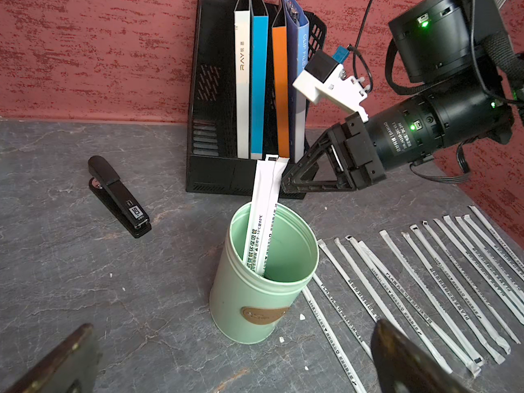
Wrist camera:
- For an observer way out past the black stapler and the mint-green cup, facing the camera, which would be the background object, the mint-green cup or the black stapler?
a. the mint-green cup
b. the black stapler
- a
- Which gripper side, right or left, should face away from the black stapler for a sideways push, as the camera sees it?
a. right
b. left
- a
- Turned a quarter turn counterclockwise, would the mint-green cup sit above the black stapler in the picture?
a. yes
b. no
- a
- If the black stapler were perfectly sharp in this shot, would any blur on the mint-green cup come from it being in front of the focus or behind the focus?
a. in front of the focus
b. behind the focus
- a
